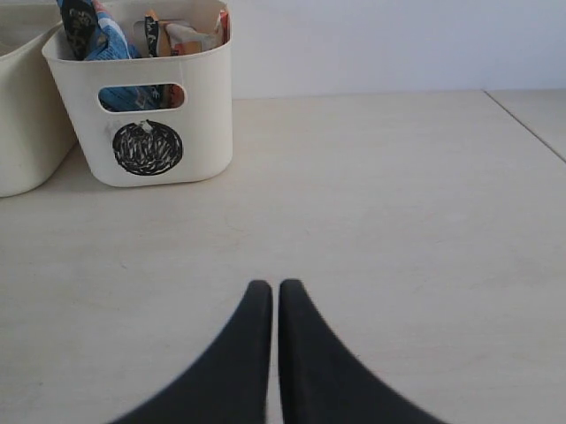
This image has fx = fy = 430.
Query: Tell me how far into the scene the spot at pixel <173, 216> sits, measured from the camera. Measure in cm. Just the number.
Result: 43.2
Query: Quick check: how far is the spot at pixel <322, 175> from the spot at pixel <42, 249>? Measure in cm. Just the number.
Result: 28.6
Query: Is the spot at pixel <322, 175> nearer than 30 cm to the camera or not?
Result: No.
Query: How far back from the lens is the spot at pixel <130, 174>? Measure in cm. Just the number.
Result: 45.5
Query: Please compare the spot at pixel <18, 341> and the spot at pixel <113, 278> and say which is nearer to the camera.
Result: spot at pixel <18, 341>
